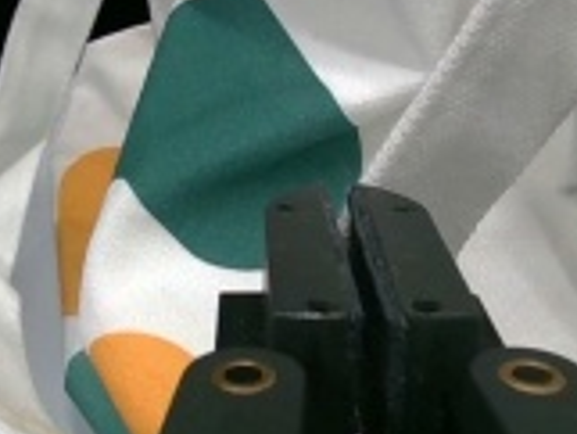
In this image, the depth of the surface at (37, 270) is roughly thirty-one centimetres.
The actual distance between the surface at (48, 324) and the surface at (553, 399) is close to twenty-five centimetres.
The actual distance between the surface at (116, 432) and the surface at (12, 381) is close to five centimetres.
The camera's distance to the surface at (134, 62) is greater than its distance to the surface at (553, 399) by twenty-nine centimetres.
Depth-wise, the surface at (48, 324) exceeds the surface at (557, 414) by twenty-three centimetres.
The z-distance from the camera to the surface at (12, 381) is twenty-seven centimetres.
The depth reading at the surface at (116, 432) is twenty-five centimetres.
